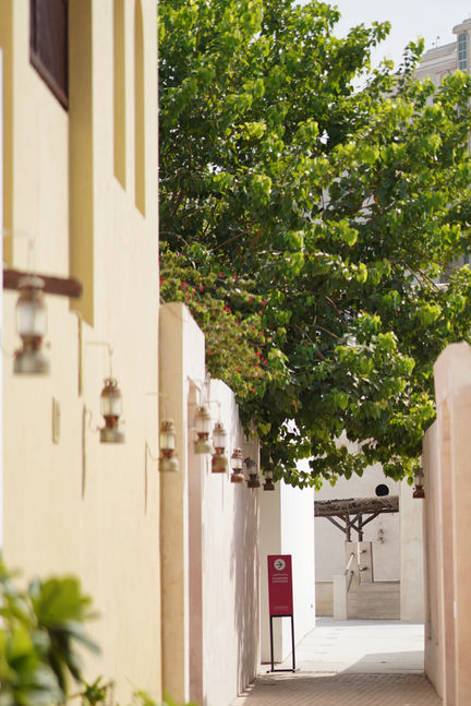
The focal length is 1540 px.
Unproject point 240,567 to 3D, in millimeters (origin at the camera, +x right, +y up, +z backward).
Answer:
(70, -3080, -22051)

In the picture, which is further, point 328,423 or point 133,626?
point 328,423

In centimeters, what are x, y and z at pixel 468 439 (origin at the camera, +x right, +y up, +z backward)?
(241, -89, -1594)

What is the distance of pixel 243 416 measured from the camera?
22.7 meters

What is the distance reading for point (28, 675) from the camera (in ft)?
13.4

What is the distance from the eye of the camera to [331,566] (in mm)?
52729

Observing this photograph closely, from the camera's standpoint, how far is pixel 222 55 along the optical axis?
892 inches

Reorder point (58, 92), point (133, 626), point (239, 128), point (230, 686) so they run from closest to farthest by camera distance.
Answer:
1. point (58, 92)
2. point (133, 626)
3. point (230, 686)
4. point (239, 128)

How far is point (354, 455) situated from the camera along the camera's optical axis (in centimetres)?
2491

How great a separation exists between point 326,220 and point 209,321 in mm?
4259

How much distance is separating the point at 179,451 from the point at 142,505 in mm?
1546

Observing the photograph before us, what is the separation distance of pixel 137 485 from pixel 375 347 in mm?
9617

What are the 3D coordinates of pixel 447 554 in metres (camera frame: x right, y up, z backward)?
(2.48, -2.36, -17.98)

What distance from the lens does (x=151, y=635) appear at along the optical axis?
1400 centimetres

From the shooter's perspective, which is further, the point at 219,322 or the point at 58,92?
the point at 219,322

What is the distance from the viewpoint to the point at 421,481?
24.1m

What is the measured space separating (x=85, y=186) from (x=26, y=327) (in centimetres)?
486

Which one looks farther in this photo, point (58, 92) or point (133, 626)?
point (133, 626)

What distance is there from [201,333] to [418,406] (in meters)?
6.92

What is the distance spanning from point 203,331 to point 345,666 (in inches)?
354

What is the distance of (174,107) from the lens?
74.1 ft

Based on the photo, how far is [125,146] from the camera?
13092 mm

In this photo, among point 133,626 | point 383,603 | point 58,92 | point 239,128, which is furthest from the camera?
point 383,603
